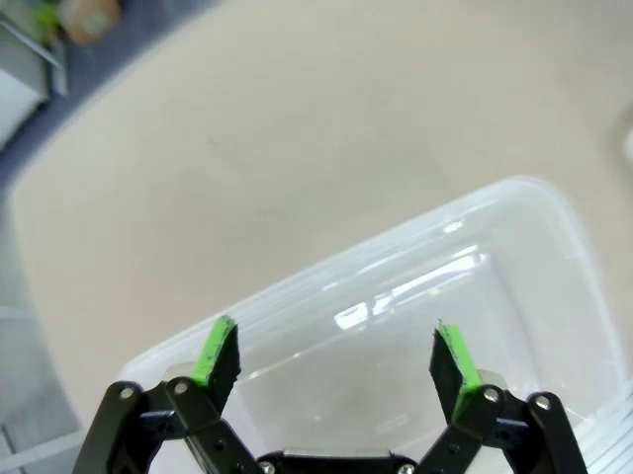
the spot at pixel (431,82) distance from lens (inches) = 12.3
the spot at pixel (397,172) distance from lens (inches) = 12.1
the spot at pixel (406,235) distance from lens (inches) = 11.9
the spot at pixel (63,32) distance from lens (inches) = 58.3
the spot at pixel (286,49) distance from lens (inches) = 13.4
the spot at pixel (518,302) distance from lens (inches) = 11.0
